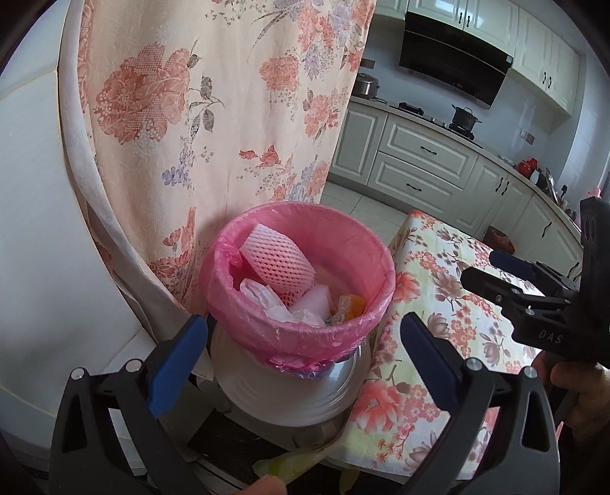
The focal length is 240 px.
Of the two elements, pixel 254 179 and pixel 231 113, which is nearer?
pixel 231 113

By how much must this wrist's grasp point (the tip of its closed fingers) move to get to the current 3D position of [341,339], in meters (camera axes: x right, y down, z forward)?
(0.039, 0.057, 0.096)

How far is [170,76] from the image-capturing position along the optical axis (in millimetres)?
140

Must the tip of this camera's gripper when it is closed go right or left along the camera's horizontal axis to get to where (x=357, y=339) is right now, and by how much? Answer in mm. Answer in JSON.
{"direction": "right", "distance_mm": 61}

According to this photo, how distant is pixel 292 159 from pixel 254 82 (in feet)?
0.72

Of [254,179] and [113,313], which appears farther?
[254,179]

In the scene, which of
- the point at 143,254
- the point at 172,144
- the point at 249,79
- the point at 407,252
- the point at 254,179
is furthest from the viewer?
the point at 407,252

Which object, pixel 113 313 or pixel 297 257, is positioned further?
pixel 297 257

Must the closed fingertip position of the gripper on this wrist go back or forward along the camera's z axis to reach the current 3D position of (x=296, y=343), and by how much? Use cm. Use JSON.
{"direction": "forward", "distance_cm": 8.8}

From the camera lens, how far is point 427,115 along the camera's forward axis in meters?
1.54

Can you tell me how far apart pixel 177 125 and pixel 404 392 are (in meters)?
0.41

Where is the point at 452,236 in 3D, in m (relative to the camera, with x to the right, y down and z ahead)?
(0.402, -0.038, 0.543)

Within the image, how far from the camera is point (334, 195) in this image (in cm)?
186.1

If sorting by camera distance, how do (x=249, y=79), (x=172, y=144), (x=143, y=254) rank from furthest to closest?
1. (x=249, y=79)
2. (x=143, y=254)
3. (x=172, y=144)

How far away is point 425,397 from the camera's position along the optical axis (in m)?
0.24

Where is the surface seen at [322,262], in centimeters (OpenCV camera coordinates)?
(3.6, 2.3, 45.5)

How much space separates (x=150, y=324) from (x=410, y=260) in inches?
18.47

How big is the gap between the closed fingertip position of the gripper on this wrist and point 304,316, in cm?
20.2

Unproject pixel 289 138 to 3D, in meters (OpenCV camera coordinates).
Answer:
(-0.026, -0.216, 0.415)

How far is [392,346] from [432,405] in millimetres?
111

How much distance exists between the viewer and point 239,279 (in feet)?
1.17

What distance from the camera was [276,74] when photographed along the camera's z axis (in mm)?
291

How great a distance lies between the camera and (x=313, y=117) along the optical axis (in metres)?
0.49

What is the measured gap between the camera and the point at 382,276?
31.3 centimetres

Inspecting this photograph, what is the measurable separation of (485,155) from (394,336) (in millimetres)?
1710

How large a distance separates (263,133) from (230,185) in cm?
10.3

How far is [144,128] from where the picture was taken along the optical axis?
0.15 meters
